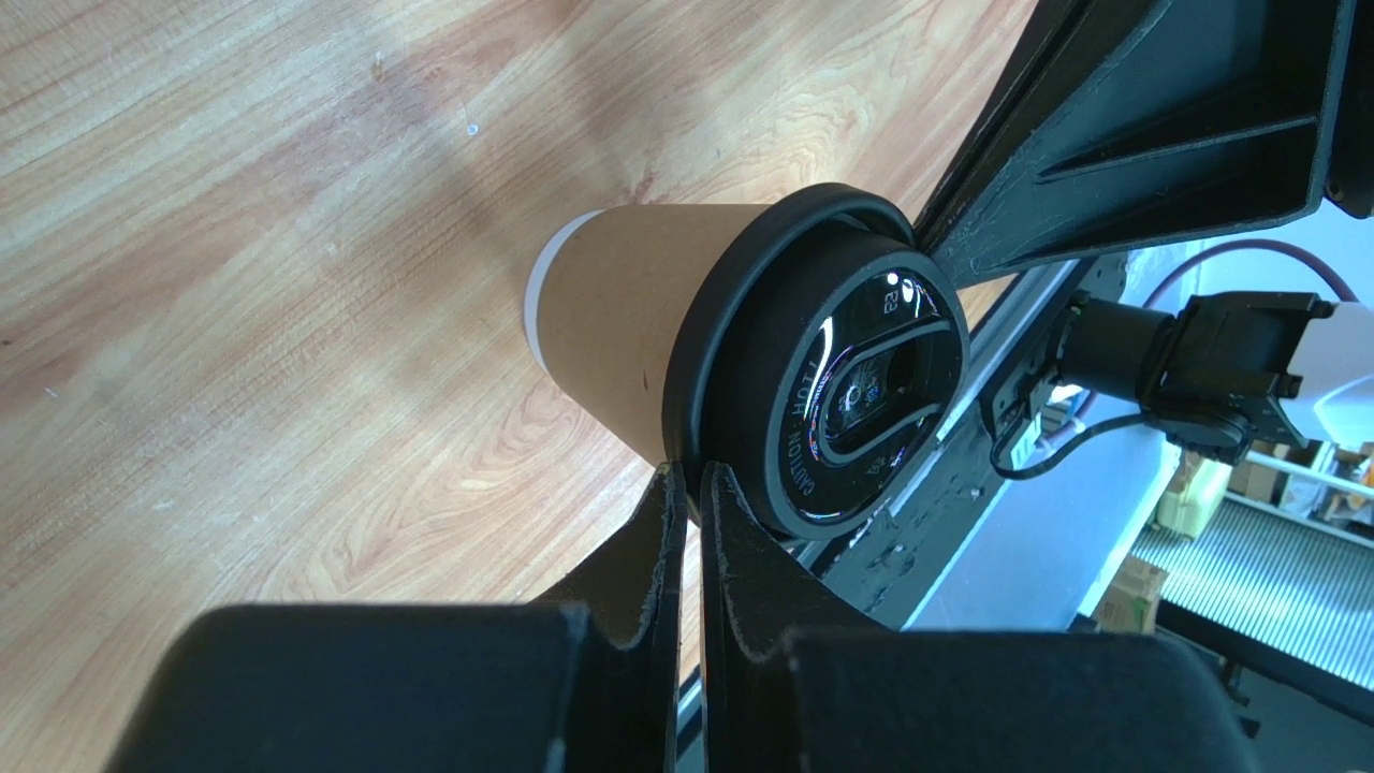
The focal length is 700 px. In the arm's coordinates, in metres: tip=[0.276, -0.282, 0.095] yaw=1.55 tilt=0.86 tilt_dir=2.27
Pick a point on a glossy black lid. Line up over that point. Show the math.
Glossy black lid: at (839, 388)
Where the gripper would land: (612, 437)
Offset right in the picture ~ 0.027 m
Offset up in the picture ~ 0.021 m
Picture right, in the arm's axes = (cos(yaw), sin(yaw)) = (cos(1.55), sin(1.55)) = (0.021, 1.000)
Picture up, in the arm's axes = (-sin(yaw), cos(yaw)) = (-1.000, 0.021)
Move = offset right * picture right + offset up * picture up = 0.027 * (0.021, 1.000) + 0.021 * (-1.000, 0.021) = (-0.020, 0.027) m
New position = tip + move = (0.276, -0.282) + (-0.020, 0.027) = (0.256, -0.255) m
Length of the move = sqrt((-0.020)**2 + 0.027**2) = 0.034 m
Already lined up (within 0.02 m)? 0.034 >= 0.02, so no
